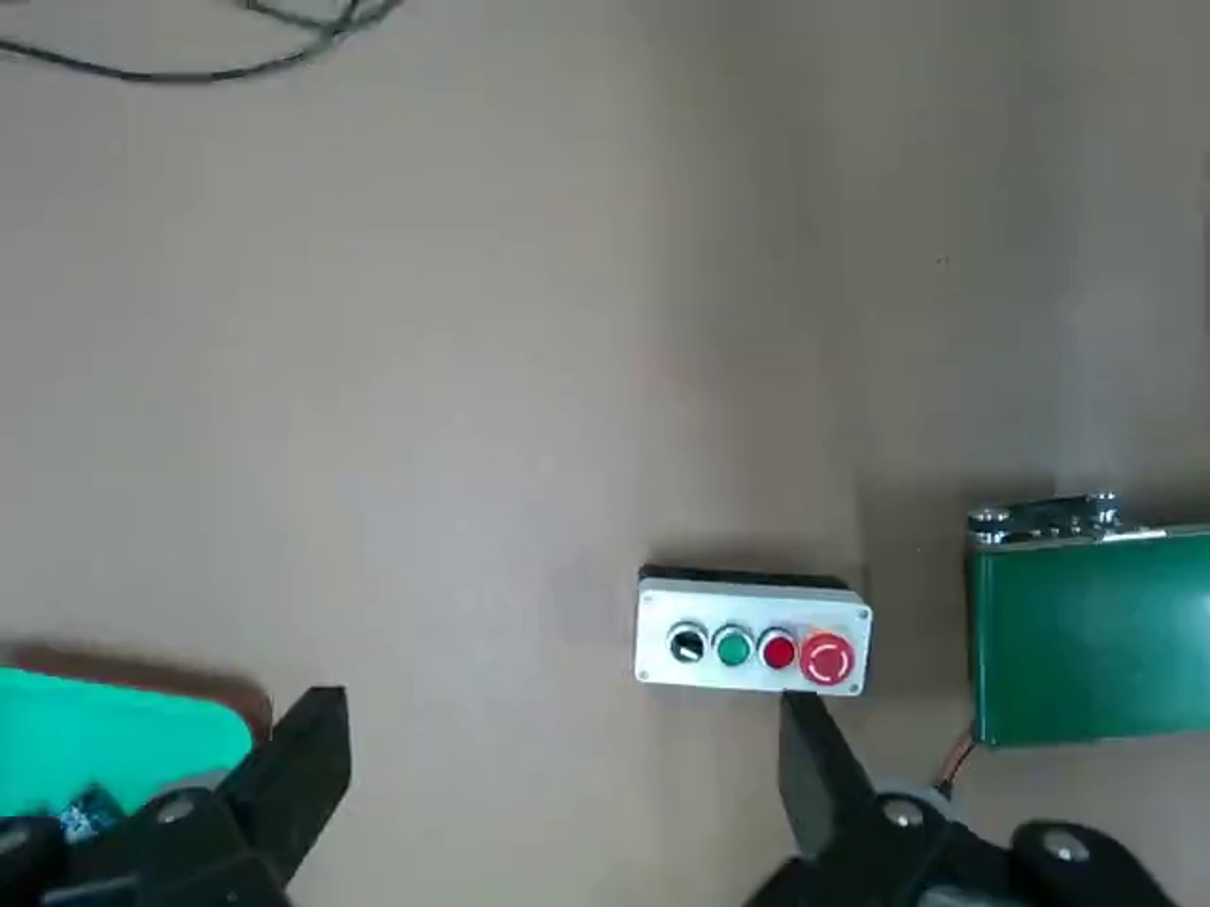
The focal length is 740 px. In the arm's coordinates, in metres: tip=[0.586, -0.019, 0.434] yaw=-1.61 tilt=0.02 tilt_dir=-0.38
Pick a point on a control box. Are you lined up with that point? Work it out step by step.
Control box: pixel (755, 645)
Where the gripper would land: (603, 469)
Error right in the picture ~ 0.111 m
Error up in the picture ~ -0.122 m
Picture right, in the arm's axes = (cos(yaw), sin(yaw)) = (cos(-1.61), sin(-1.61)) = (-0.039, -0.999)
Picture up, in the arm's axes = (-sin(yaw), cos(yaw)) = (0.999, -0.039)
Move = error right * picture right + error up * picture up = 0.111 * (-0.039, -0.999) + (-0.122) * (0.999, -0.039) = (-0.126, -0.106) m
Goal = tip + move = (0.586, -0.019) + (-0.126, -0.106) = (0.460, -0.125) m
Distance to move = sqrt((-0.126)**2 + (-0.106)**2) = 0.165 m
Lined up (within 0.02 m)? 0.165 >= 0.02, so no
